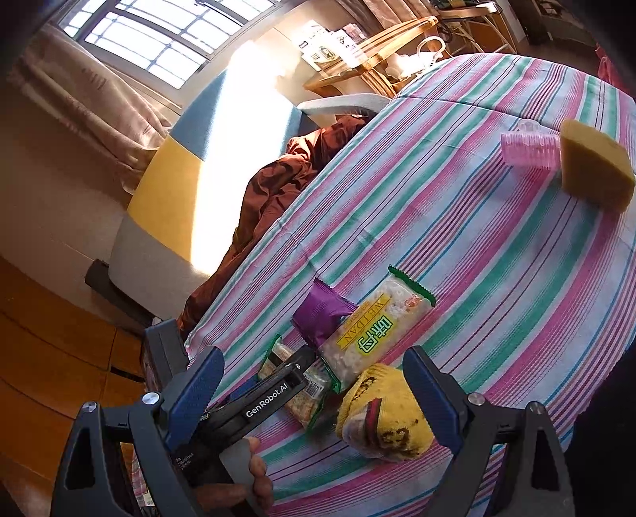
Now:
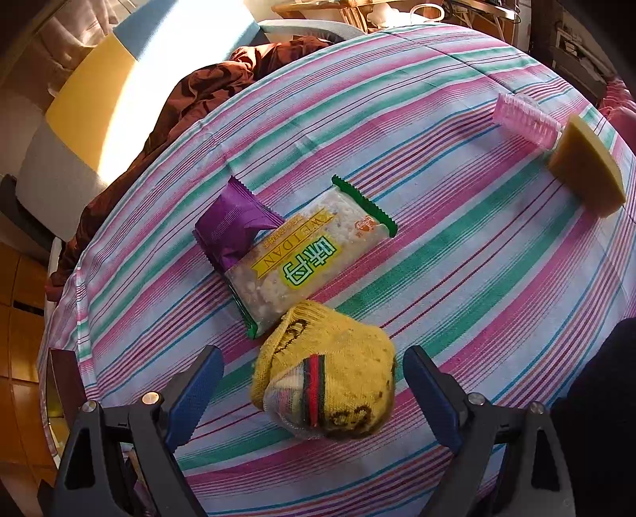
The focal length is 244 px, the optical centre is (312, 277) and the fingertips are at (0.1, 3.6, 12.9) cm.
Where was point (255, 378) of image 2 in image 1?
[338, 418]
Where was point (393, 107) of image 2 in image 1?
[425, 184]
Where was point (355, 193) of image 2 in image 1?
[405, 277]
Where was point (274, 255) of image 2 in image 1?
[351, 333]
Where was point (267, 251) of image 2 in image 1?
[346, 330]
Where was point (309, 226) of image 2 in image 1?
[374, 309]
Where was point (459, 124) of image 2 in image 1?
[479, 181]
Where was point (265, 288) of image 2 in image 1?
[346, 356]
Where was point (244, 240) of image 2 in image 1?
[330, 325]
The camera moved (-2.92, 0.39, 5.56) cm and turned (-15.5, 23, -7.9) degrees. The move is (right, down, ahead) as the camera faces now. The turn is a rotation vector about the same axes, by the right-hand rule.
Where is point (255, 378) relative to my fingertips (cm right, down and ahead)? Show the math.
Same point in image 1: (338, 418)
Lens distortion: too large to triangulate
Depth by eye ~ 11.0 cm
Right of the camera ~ -2.8 cm
Down from the camera ~ 4.9 cm
From the fingertips = (right, down, depth) - fingertips = (-2.8, 4.9, 11.0) - (0.1, 3.6, 12.9) = (-2.9, 1.3, -1.9) cm
Between the fingers? maybe
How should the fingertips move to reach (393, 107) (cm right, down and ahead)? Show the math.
Same point in image 1: (425, 184)
Lens distortion: significant, but it mostly cancels in the depth
Corrected for the turn = (425, 184) rotated by (15.5, -23, 7.9) degrees = (343, 125)
Shift in x = 343 - 393 = -50 px
Pixels from centre = 343 - 312 = 31 px
Depth = (focal length * move right - pixels from centre * move ahead) / shift = (244 * (-2.92) - 31 * 5.56) / (-50) = (-712.48 - 172.36) / (-50) = -884.84 / (-50) = 17.7 cm
Right of the camera ~ 7.5 cm
Down from the camera ~ -15.7 cm
From the fingertips = (right, down, depth) - fingertips = (7.5, -15.7, 17.7) - (0.1, 3.6, 12.9) = (7.4, -19.3, 4.8) cm
Between the fingers? no
